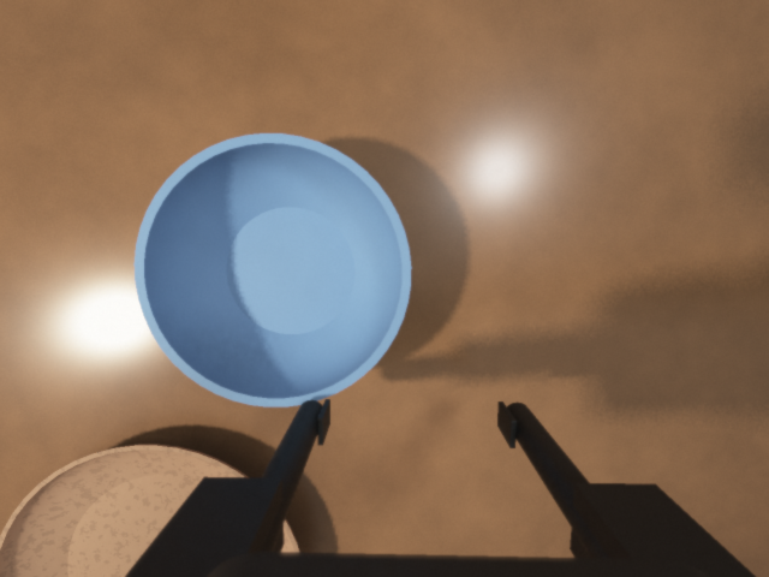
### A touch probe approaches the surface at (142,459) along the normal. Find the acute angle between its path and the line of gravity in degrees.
approximately 30 degrees

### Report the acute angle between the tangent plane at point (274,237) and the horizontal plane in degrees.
approximately 0 degrees

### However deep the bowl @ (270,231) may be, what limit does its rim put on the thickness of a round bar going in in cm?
approximately 11 centimetres

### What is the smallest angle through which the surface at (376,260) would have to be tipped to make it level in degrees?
approximately 45 degrees

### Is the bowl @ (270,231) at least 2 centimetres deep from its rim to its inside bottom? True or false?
true

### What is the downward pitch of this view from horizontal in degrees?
approximately 85 degrees

